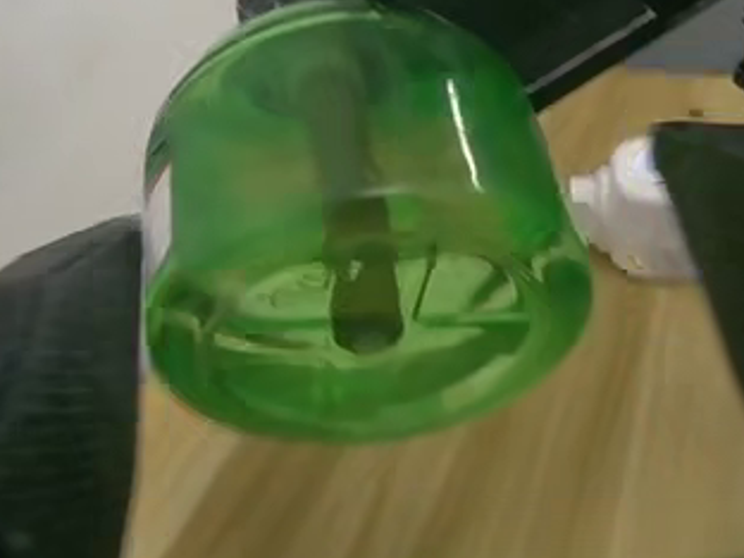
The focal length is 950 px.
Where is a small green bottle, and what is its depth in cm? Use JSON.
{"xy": [366, 256], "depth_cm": 8.9}
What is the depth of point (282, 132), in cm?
9.1
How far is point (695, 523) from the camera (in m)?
0.29
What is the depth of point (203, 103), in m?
0.10
